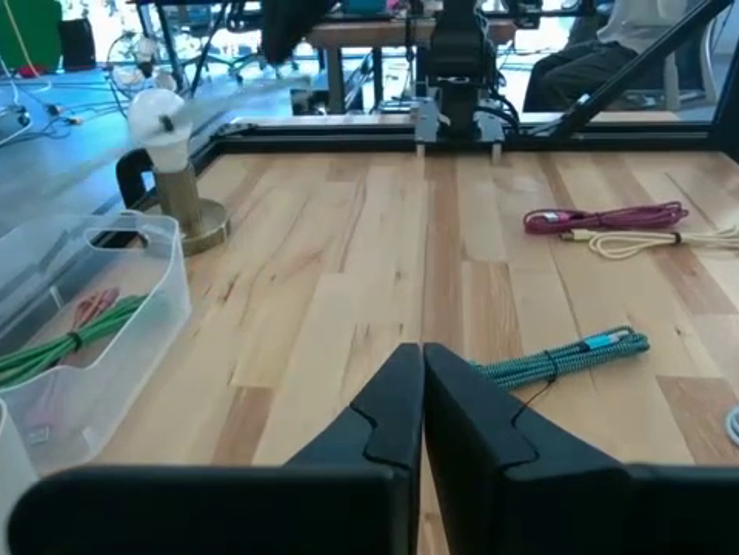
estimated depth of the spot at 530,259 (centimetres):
47.4
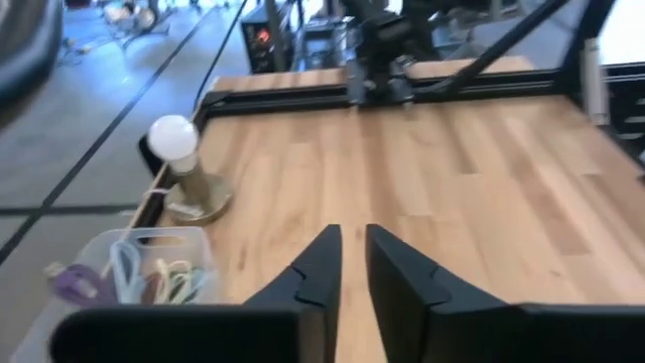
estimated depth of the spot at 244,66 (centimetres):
301.5
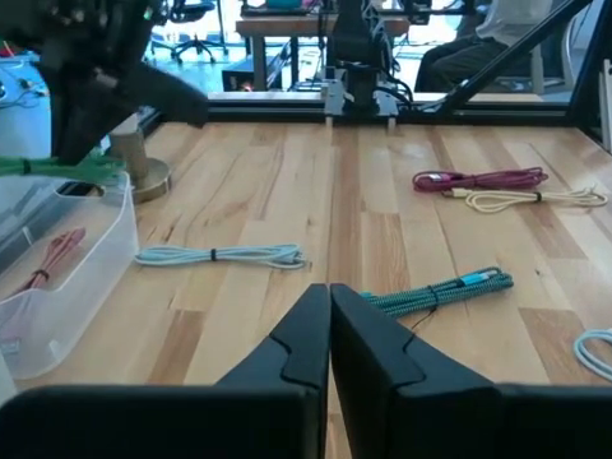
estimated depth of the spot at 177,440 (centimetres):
3.6
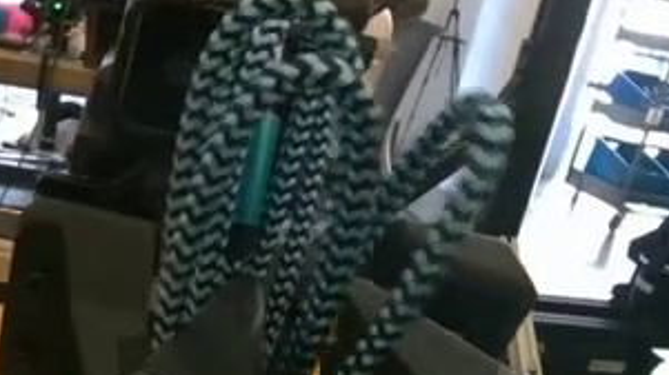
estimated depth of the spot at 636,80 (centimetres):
466.9
